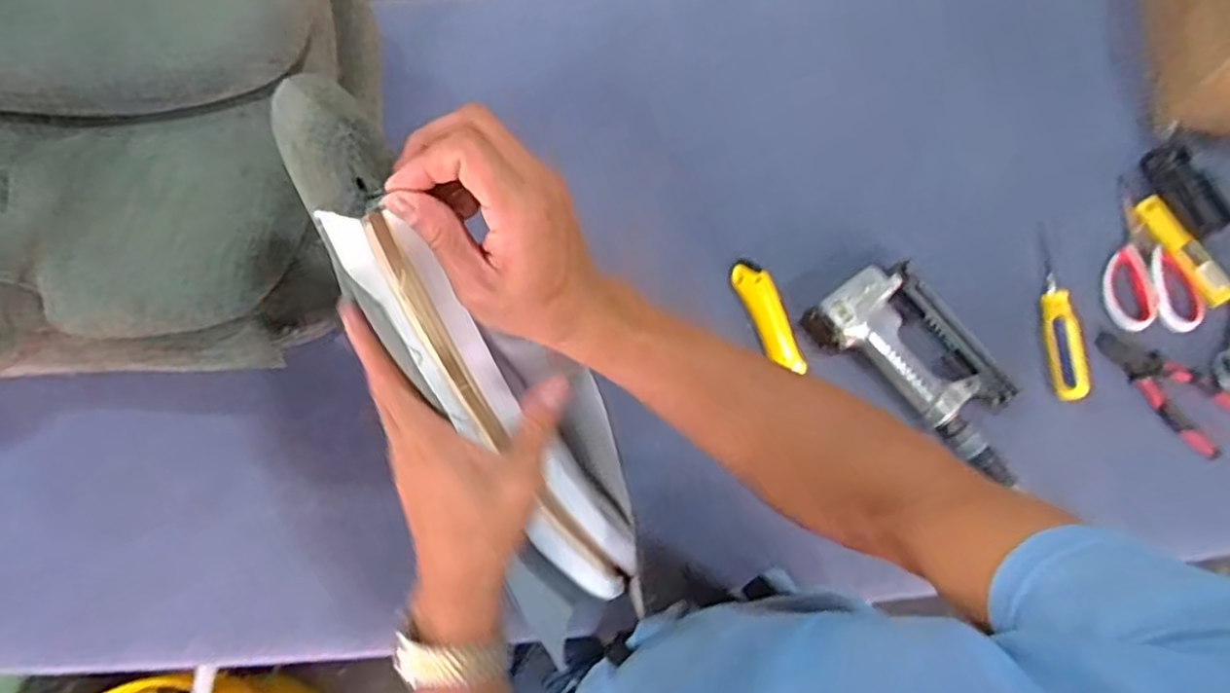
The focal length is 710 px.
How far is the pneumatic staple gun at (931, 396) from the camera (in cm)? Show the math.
Edge pixels: (803, 314), (1016, 480)
Real size across the line of sight: about 27.4 cm
Size in pixels = sqrt((1016 - 803)^2 + (480 - 314)^2) = 270 px
Depth = focal length * real size / size in pixels = 710 * 27.4 / 270 = 72.1 cm
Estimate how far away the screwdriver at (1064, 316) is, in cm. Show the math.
Edge pixels: (1043, 230), (1074, 402)
Real size across the line of sight: about 18.0 cm
Size in pixels = sqrt((1074 - 1043)^2 + (402 - 230)^2) = 175 px
Depth = focal length * real size / size in pixels = 710 * 18.0 / 175 = 73.0 cm
